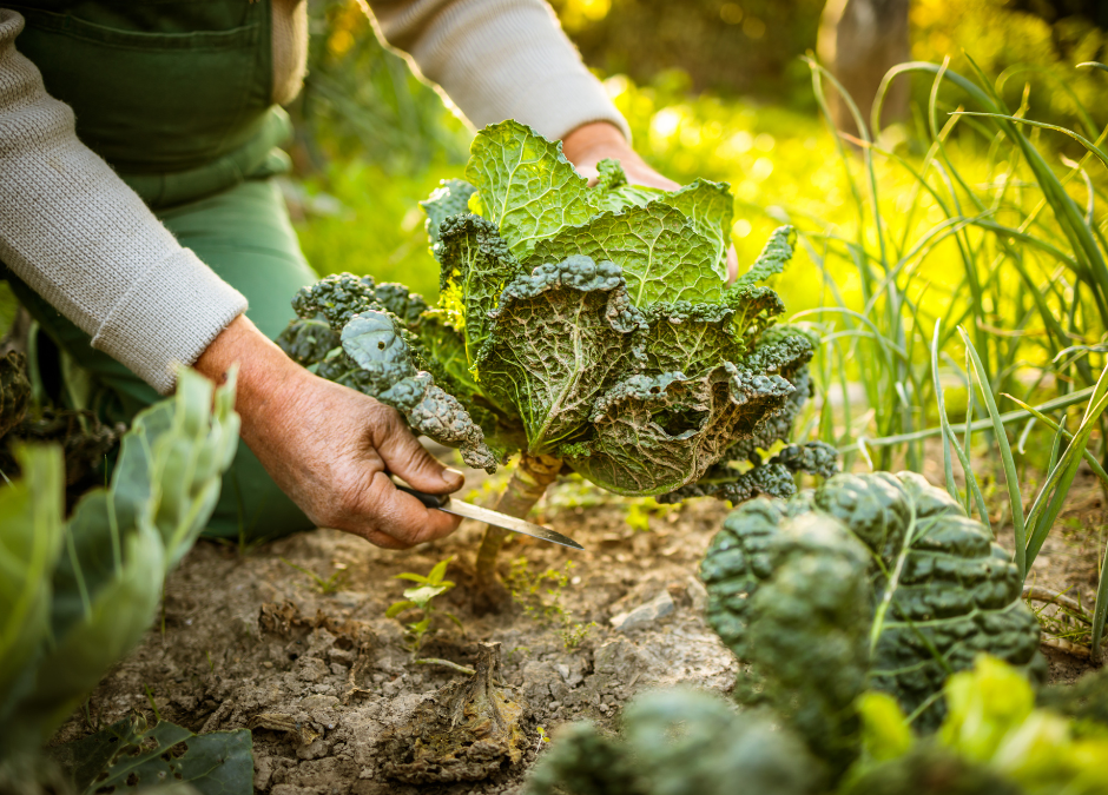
1. Would you say the knife @ (487, 516) or the surface at (166, 479) is farther from the camera?
The knife @ (487, 516).
2. Say whether the dark green kale leaf @ (904, 590) sits closer to the lens than the cabbage plant in soil @ (580, 333) does. Yes or no?
Yes.
3. Range to the ribbed sweater cuff @ (169, 318) (inches)?
23.1 inches.
4. What is the distance between the camera and the surface at (151, 67) (inches)?
28.6 inches.
5. Compute the depth of the surface at (526, 41) in camera coordinates. Report lengths in inches.
31.2 inches.
